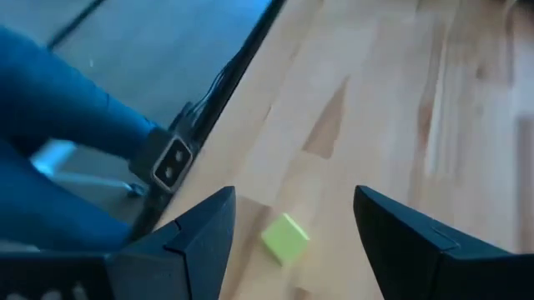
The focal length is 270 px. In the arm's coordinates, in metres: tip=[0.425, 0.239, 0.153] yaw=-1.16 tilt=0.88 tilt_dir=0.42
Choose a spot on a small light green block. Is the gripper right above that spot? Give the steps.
Small light green block: at (284, 237)
Spot straight below the gripper: (286, 251)
Error right in the image ≈ -0.002 m
Error up in the image ≈ 0.011 m
Image right, in the arm's axes = (cos(yaw), sin(yaw)) = (cos(-1.16), sin(-1.16)) = (0.399, -0.917)
Image up, in the arm's axes = (-sin(yaw), cos(yaw)) = (0.917, 0.399)
Move = error right × image right + error up × image up = -0.002 × (0.399, -0.917) + 0.011 × (0.917, 0.399) = (0.009, 0.006) m
Target = tip + move = (0.425, 0.239) + (0.009, 0.006) = (0.434, 0.245) m
Distance to move = √(0.009² + 0.006²) = 0.011 m
Lined up (within 0.02 m)? 0.011 < 0.02, so yes
